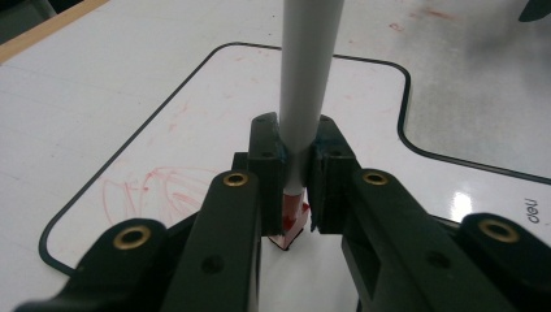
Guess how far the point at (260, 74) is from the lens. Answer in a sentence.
Its depth is about 0.216 m.

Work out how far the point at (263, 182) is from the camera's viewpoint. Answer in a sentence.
It's about 0.081 m away.

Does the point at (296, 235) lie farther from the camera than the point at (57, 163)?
nope

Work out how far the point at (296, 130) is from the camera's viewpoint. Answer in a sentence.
It's roughly 0.086 m from the lens.

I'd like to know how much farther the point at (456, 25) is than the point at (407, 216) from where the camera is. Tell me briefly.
About 0.182 m further away.

